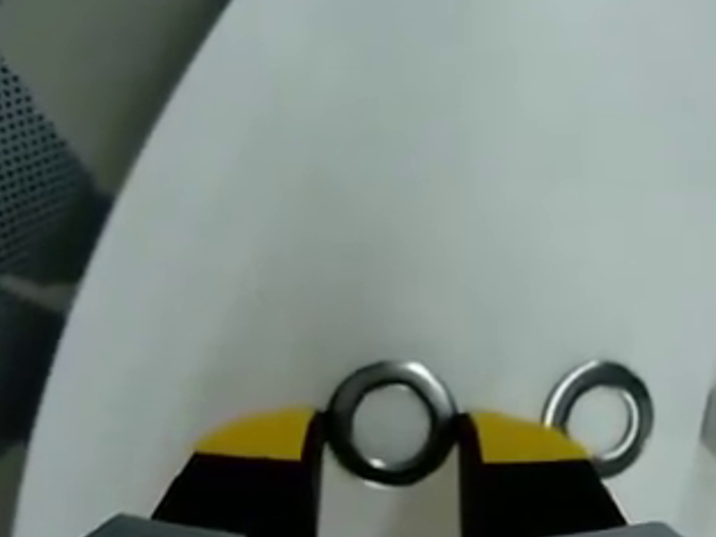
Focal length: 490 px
<question>distance camera the spot at (405, 462)
Report lengths in centimeters. Roughly is fine.</question>
<answer>13 cm</answer>
<question>Compute the depth of the spot at (58, 526) in camera coordinates. Report lengths in centimeters. Roughly is fine.</question>
<answer>12 cm</answer>
<question>Distance of the spot at (597, 313) from the lens, in centimeters? Roughly is fine.</question>
<answer>13 cm</answer>
<question>distance from camera to the spot at (524, 189), in centimeters? Roughly is fine.</question>
<answer>14 cm</answer>
<question>Along the viewing direction, how far away is the spot at (214, 265), in centimeters? Roughly is fine.</question>
<answer>14 cm</answer>
<question>What distance separates the spot at (611, 370) from the camera, in centimeters? Roughly is fine.</question>
<answer>13 cm</answer>
